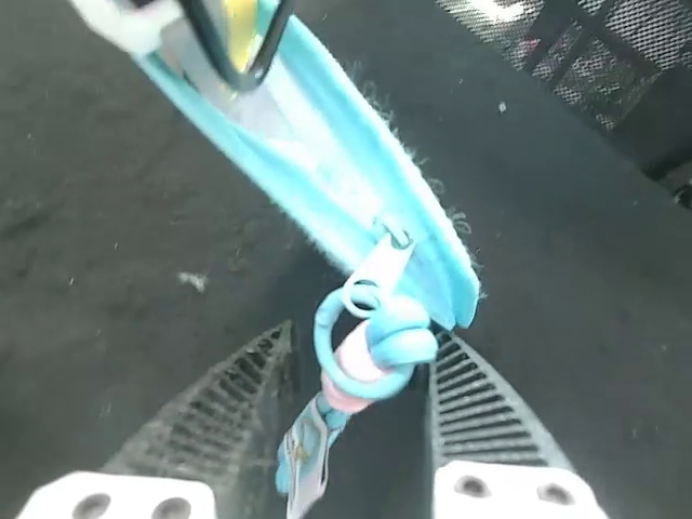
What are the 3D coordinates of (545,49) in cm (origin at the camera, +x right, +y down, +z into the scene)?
(20.2, -20.2, 48.4)

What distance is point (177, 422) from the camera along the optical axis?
0.305 ft

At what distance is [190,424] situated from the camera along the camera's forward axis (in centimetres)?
9.3

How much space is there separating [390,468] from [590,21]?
1.395ft

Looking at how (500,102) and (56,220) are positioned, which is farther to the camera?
(500,102)

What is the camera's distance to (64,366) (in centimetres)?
25.1

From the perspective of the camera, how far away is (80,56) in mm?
354

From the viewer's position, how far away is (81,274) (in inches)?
10.86

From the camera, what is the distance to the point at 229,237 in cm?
30.4

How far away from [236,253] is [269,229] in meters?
0.03

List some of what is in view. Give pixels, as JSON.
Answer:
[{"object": "zipper slider", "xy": [393, 234]}, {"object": "pink bead", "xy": [367, 357]}]

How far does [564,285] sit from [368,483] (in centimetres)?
18.5

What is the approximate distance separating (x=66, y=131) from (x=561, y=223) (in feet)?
1.14

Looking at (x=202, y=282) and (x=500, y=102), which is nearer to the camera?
(x=202, y=282)

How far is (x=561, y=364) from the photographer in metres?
0.30

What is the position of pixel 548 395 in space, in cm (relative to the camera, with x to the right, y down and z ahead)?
(12.4, 8.3, 29.2)

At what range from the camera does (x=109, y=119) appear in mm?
332

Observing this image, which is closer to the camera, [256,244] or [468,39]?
[256,244]
